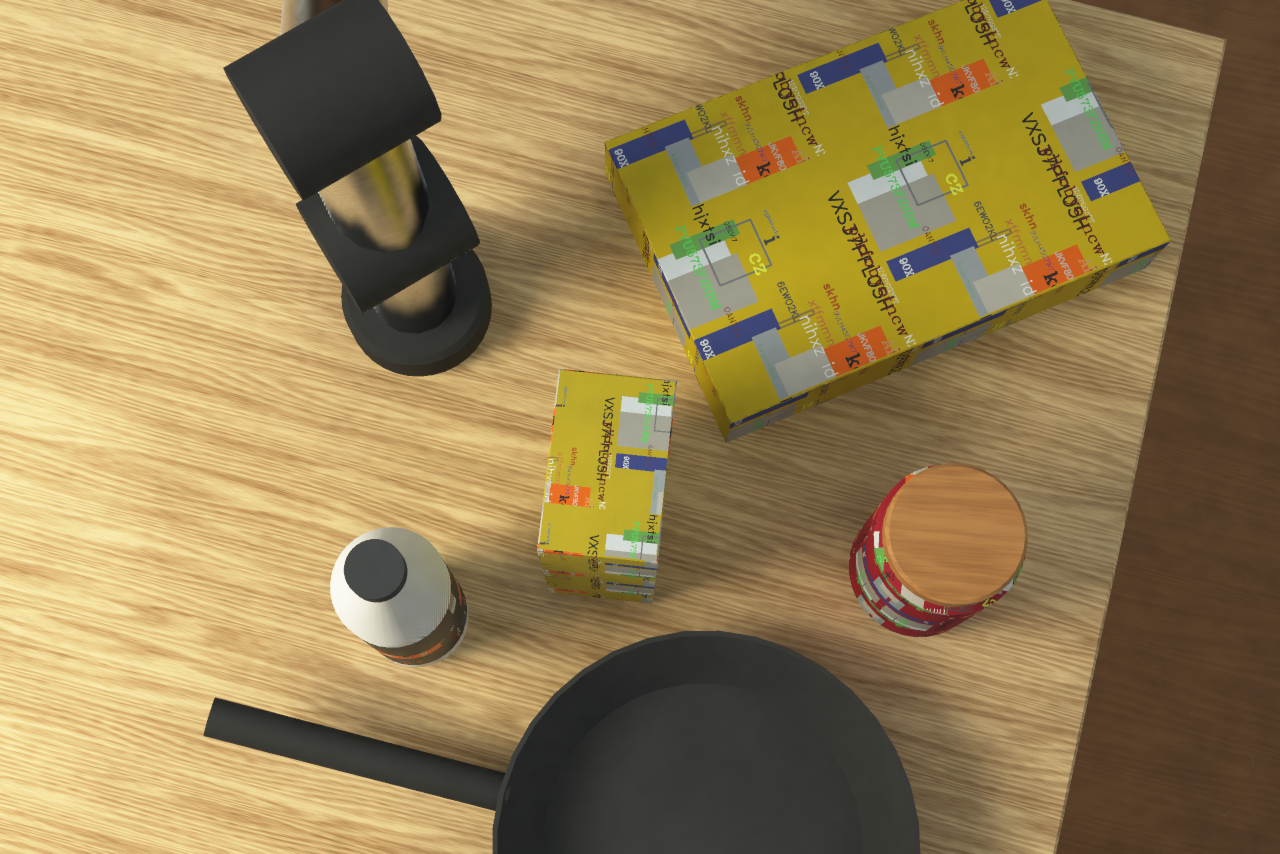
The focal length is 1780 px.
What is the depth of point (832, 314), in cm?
105.6
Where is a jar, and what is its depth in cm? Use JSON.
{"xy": [938, 550], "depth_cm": 94.3}
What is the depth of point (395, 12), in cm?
115.6
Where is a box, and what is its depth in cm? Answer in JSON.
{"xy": [606, 485], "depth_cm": 91.9}
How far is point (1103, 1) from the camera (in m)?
1.92
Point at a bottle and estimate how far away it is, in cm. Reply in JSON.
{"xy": [400, 597], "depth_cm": 90.2}
